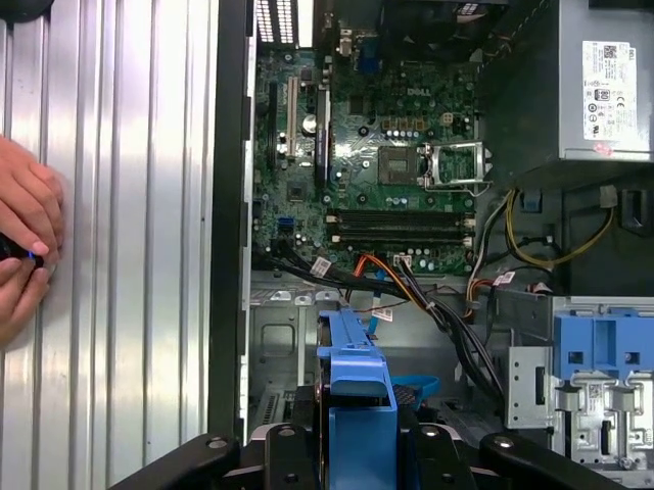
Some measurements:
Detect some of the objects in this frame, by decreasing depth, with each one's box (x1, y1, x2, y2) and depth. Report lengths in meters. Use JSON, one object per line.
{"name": "black cable bundle", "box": [483, 235, 563, 266], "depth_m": 0.453}
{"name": "green motherboard", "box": [253, 50, 478, 275], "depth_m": 0.444}
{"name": "black cable bundle", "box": [254, 241, 410, 299], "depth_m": 0.389}
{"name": "black cable bundle", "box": [401, 262, 505, 413], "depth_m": 0.359}
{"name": "gray power supply", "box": [480, 0, 654, 189], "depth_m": 0.310}
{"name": "blue drive bracket", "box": [554, 308, 654, 380], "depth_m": 0.292}
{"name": "blue drive bracket", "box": [318, 309, 398, 490], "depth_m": 0.124}

